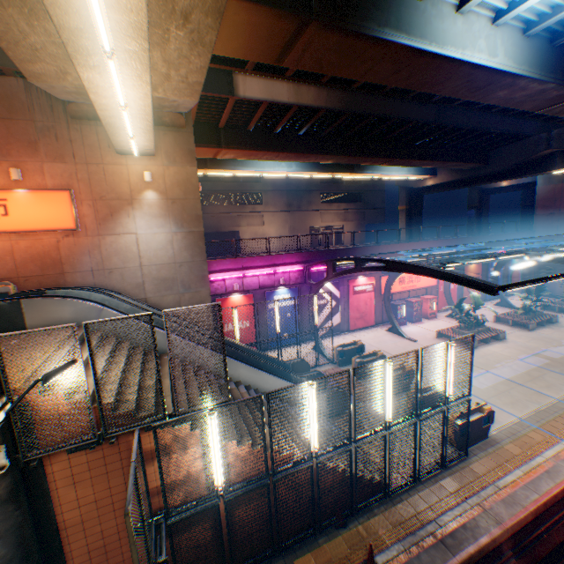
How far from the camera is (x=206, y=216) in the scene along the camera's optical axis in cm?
3788

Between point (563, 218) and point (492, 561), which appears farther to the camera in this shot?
point (563, 218)

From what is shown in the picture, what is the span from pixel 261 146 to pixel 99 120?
9192 mm

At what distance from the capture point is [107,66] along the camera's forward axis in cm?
604

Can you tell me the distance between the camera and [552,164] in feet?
77.1

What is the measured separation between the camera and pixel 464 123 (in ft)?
66.3

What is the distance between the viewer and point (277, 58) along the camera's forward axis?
336 inches

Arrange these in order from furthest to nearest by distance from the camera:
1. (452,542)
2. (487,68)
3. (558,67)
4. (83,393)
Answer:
1. (558,67)
2. (487,68)
3. (452,542)
4. (83,393)

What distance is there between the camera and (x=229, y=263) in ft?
62.7

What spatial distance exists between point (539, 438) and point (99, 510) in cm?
1520

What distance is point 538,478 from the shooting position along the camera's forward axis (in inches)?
376

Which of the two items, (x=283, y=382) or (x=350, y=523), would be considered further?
(x=283, y=382)

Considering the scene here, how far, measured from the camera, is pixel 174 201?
13391mm

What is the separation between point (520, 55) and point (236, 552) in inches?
720

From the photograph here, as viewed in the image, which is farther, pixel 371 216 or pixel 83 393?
pixel 371 216

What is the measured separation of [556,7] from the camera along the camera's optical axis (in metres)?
9.30

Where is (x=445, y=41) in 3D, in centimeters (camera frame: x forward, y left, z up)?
(883, -512, 752)

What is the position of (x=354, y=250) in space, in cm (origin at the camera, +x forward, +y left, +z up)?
(2302, -593, 255)

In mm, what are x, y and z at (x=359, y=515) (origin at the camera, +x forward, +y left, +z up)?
(8695, -2378, -7187)

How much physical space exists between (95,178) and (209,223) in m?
26.7

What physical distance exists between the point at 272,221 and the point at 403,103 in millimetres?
25557

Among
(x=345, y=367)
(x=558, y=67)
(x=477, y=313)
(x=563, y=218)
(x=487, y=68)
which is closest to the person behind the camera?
(x=487, y=68)

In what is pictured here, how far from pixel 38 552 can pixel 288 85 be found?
18.9m
